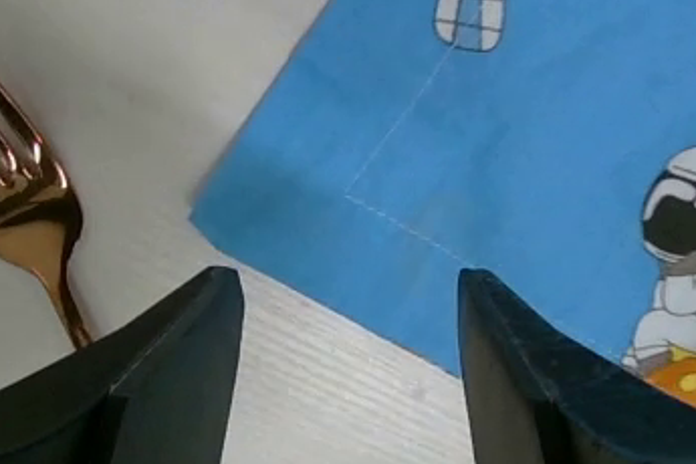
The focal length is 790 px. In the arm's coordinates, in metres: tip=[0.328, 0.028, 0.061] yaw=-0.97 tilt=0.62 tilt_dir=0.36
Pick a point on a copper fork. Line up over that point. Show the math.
Copper fork: at (9, 176)
Where the gripper would land: (321, 214)
Gap right in the image ≈ -0.069 m
Gap up in the image ≈ 0.014 m
Image right, in the arm's axes = (cos(yaw), sin(yaw)) = (cos(-0.97), sin(-0.97)) = (0.565, -0.825)
Image up, in the arm's axes = (-sin(yaw), cos(yaw)) = (0.825, 0.565)
Move = gap right * image right + gap up * image up = -0.069 * (0.565, -0.825) + 0.014 * (0.825, 0.565) = (-0.027, 0.065) m
Target = tip + move = (0.328, 0.028) + (-0.027, 0.065) = (0.301, 0.093) m
Distance to move = sqrt((-0.027)^2 + 0.065^2) = 0.070 m
Lined up already (within 0.02 m)? 0.070 >= 0.02, so no
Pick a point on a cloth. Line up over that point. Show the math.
Cloth: at (672, 65)
Where the gripper would land: (321, 214)
Gap right in the image ≈ 0.085 m
Gap up in the image ≈ 0.034 m
Image right, in the arm's axes = (cos(yaw), sin(yaw)) = (cos(-0.97), sin(-0.97)) = (0.565, -0.825)
Image up, in the arm's axes = (-sin(yaw), cos(yaw)) = (0.825, 0.565)
Move = gap right * image right + gap up * image up = 0.085 * (0.565, -0.825) + 0.034 * (0.825, 0.565) = (0.076, -0.051) m
Target = tip + move = (0.328, 0.028) + (0.076, -0.051) = (0.404, -0.023) m
Distance to move = sqrt(0.076^2 + (-0.051)^2) = 0.092 m
Lined up already (within 0.02 m)? 0.092 >= 0.02, so no
